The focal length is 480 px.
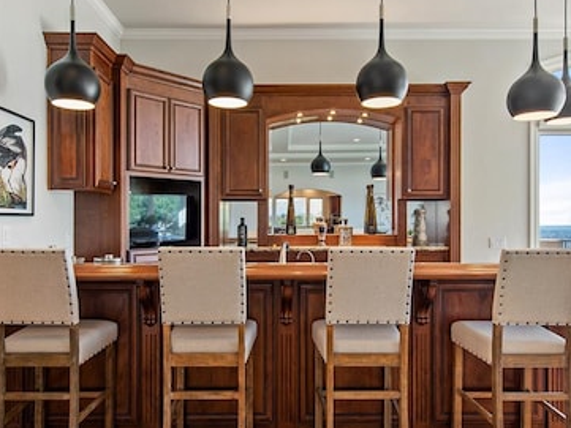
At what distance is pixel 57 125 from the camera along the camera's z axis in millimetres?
3456

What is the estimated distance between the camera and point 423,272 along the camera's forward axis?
8.09 feet

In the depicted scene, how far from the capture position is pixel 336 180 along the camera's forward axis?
16.8 ft

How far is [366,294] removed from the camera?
2185mm

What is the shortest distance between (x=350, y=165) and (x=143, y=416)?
3.26 meters

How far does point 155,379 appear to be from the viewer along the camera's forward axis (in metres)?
2.71

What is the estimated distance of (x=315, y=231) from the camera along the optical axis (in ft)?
16.7

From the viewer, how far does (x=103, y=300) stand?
273cm

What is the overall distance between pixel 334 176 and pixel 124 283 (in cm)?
291

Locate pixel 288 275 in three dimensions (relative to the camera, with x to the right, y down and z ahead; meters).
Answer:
(0.02, 0.31, 2.44)

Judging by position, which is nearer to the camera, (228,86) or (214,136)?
(228,86)

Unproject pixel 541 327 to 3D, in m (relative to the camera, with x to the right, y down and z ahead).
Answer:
(1.34, 0.60, 2.50)

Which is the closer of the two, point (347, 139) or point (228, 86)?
point (228, 86)

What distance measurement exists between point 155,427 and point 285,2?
3451 millimetres

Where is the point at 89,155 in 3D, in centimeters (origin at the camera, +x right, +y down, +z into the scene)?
(-139, -41, 348)

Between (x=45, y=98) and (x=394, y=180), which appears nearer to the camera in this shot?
(x=45, y=98)

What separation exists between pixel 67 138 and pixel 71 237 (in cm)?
85

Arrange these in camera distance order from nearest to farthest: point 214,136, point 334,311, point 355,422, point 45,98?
point 334,311, point 355,422, point 45,98, point 214,136

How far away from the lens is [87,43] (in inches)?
133

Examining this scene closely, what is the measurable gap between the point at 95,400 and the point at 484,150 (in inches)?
160

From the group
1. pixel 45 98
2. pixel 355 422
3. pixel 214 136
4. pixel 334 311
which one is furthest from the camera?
pixel 214 136

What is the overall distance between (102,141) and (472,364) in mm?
2917

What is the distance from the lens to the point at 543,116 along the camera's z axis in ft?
9.11
